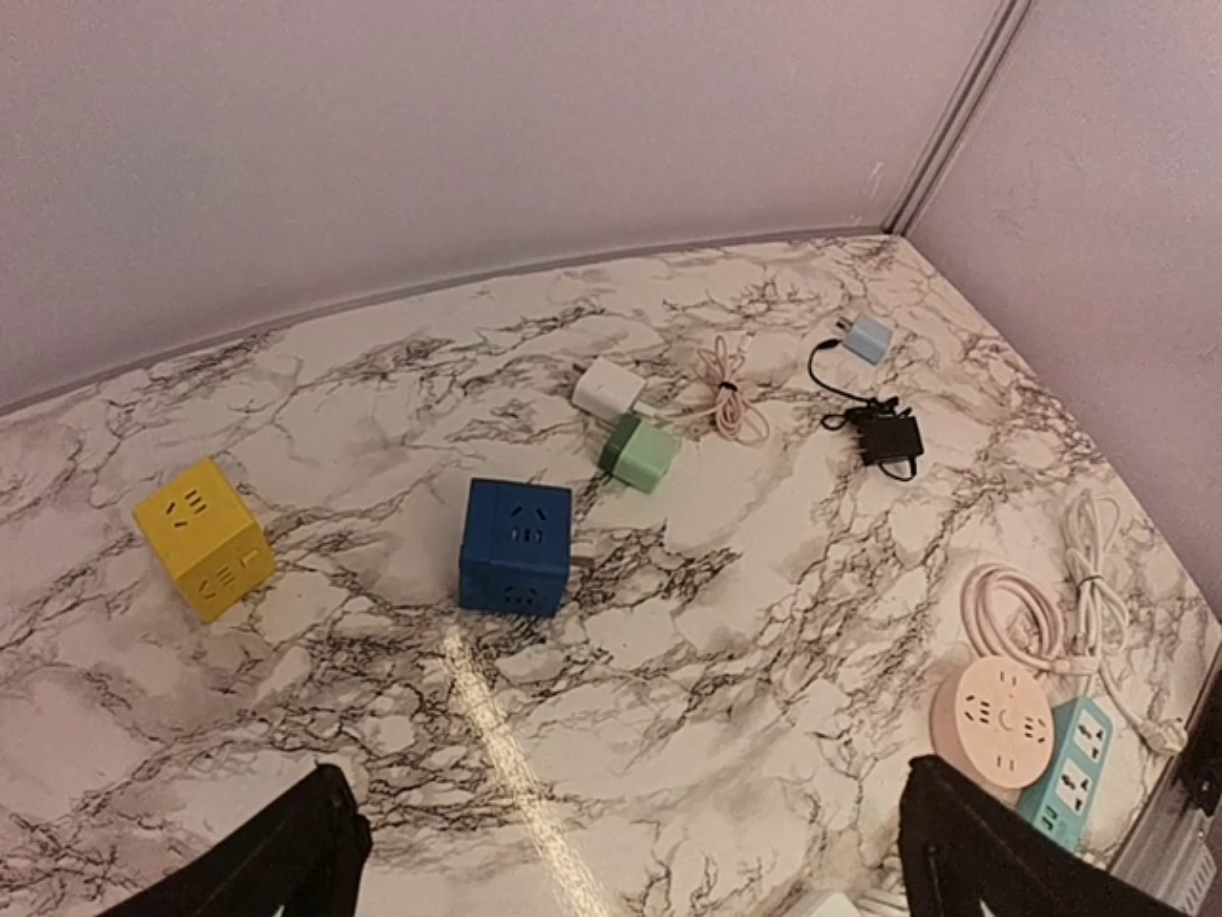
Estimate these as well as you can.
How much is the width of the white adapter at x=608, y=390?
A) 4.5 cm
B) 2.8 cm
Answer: A
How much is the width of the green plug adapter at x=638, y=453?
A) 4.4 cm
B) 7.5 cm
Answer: A
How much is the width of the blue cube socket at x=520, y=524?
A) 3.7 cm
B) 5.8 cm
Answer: B
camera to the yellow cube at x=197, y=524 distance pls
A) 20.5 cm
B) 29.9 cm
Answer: B
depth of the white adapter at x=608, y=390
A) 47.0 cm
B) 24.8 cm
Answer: A
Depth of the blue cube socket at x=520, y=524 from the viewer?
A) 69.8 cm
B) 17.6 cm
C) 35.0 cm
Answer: C
